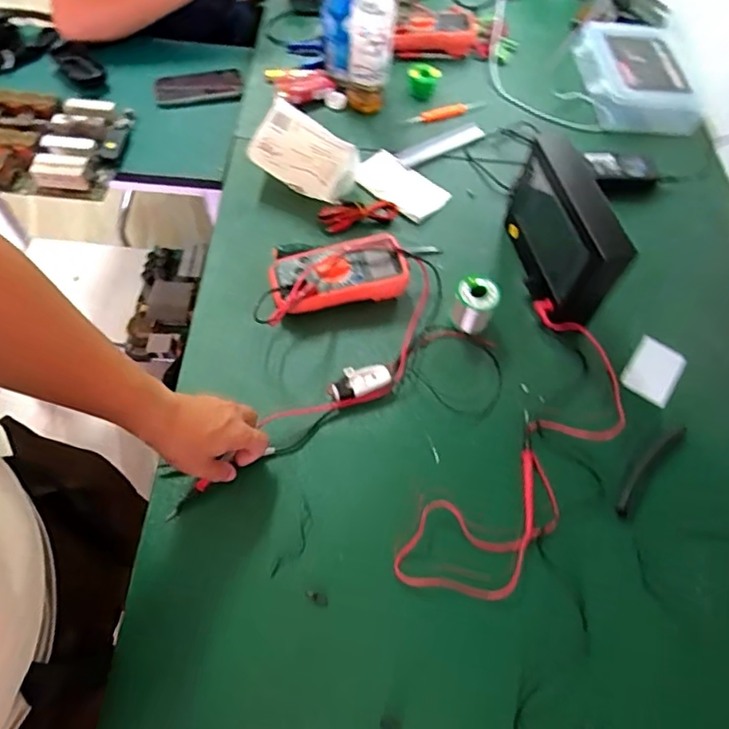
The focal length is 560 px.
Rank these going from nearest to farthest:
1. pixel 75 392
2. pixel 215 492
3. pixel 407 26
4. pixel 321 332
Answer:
pixel 75 392 → pixel 215 492 → pixel 321 332 → pixel 407 26

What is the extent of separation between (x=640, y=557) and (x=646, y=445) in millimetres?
132

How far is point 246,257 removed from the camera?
2.498 feet

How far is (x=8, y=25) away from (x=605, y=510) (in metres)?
1.211

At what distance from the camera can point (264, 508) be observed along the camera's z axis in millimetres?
602

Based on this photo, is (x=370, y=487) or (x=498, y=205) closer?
(x=370, y=487)

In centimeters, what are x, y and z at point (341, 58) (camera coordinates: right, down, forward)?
(-3.7, -49.5, 90.6)

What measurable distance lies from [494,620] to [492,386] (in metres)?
0.265

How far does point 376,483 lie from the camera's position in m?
0.627

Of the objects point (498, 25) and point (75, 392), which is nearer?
point (75, 392)

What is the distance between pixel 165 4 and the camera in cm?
98.0

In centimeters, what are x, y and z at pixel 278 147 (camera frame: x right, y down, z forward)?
(-11.9, -30.1, 77.8)

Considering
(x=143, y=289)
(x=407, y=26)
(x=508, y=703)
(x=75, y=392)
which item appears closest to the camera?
(x=75, y=392)

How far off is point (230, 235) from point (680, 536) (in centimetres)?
66.9

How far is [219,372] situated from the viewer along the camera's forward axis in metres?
0.665

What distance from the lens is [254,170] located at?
82.5cm

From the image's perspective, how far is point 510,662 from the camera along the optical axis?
1.785 ft

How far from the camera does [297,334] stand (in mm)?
710

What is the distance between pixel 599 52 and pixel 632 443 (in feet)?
2.395

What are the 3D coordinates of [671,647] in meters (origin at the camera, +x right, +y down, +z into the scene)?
(0.301, 0.277, 0.549)

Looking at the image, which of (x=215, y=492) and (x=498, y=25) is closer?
(x=215, y=492)

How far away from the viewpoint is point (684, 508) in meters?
0.632
